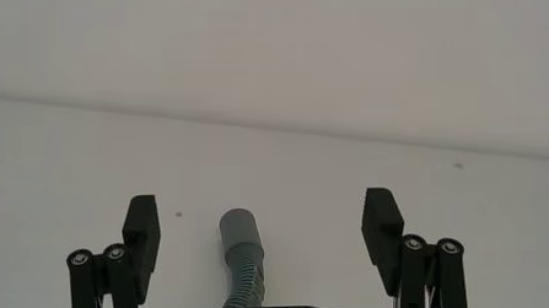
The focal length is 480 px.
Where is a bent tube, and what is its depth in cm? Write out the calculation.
Pixel: (243, 249)
Edges: (224, 259), (263, 257)
Span in pixels = √((263 - 224)² + (259 - 257)²) = 39 px
True span ≈ 2.6 cm
Distance = focal length · true span / span in pixels = 480 · 2.6 / 39 = 32.0 cm
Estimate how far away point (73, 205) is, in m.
0.388
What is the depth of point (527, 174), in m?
0.447
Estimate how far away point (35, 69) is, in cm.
52.2
